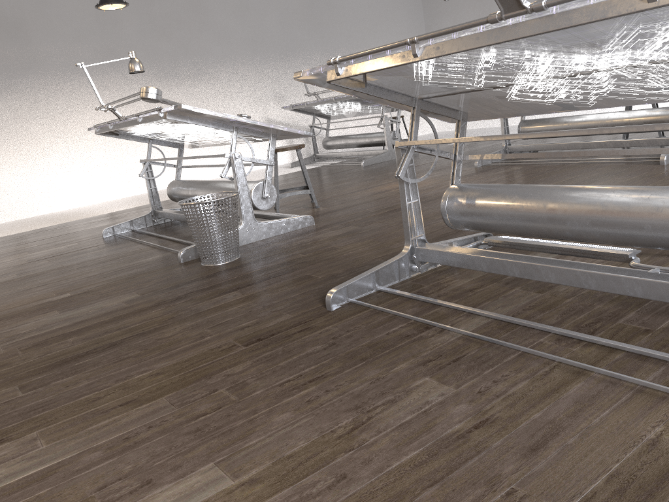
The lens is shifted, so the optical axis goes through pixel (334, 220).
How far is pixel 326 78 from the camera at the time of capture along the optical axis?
2.19 metres

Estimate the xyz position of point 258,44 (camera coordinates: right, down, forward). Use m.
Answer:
(-1.22, -2.82, 9.25)

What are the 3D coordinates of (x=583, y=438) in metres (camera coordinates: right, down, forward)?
(0.52, 0.46, 1.21)

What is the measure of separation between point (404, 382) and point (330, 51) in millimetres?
9169

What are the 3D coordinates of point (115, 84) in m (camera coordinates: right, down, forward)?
(-3.02, -1.88, 8.00)

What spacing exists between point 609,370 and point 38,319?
245 centimetres

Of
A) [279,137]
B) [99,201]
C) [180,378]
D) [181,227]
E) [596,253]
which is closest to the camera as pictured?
[180,378]

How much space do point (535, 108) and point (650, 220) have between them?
2.38ft

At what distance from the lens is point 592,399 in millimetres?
1352

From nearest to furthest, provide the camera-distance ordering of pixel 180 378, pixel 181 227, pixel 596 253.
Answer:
1. pixel 180 378
2. pixel 596 253
3. pixel 181 227

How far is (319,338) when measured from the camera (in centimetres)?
197

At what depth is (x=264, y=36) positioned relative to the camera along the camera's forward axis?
9311mm

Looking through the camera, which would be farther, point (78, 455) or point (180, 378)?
point (180, 378)

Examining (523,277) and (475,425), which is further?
(523,277)

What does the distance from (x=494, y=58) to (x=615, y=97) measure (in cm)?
58

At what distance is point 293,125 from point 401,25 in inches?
124

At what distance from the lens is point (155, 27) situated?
827 centimetres

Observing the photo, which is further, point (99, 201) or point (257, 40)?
point (257, 40)

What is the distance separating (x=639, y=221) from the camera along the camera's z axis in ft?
5.82

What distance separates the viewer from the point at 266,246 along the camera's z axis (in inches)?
140

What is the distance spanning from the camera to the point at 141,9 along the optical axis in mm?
8145

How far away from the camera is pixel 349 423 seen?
141 cm

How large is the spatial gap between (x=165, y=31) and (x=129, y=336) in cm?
705
